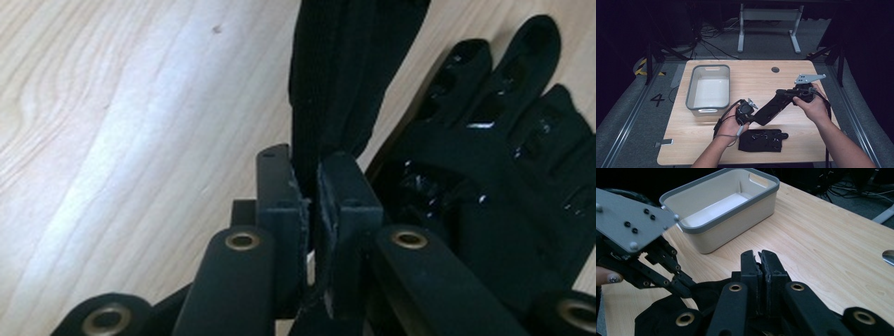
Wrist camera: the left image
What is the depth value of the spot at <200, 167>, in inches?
approximately 6.8 inches
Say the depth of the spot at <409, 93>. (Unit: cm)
approximately 19.5 centimetres
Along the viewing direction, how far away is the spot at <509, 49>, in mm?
approximately 189 millimetres
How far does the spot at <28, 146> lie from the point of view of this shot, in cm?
approximately 16.3 centimetres
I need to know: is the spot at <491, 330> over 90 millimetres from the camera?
no
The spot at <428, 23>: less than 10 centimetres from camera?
no
